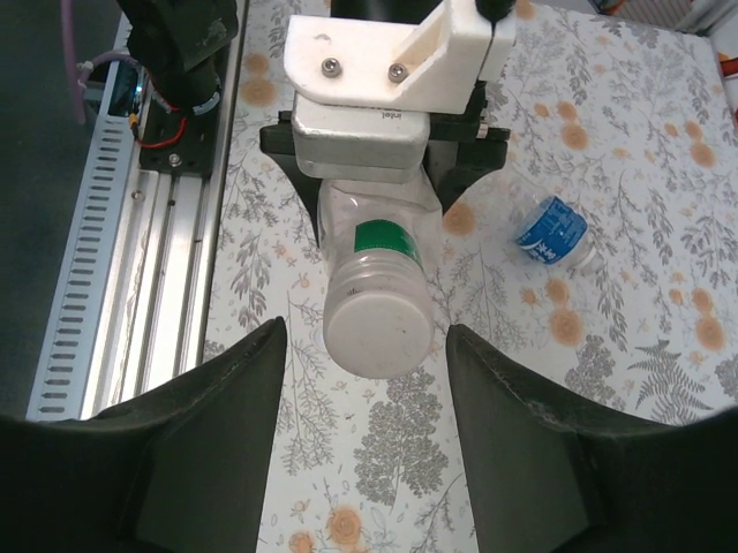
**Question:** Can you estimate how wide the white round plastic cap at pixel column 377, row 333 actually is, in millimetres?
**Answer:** ~38 mm.

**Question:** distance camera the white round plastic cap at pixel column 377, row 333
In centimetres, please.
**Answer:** ~16 cm.

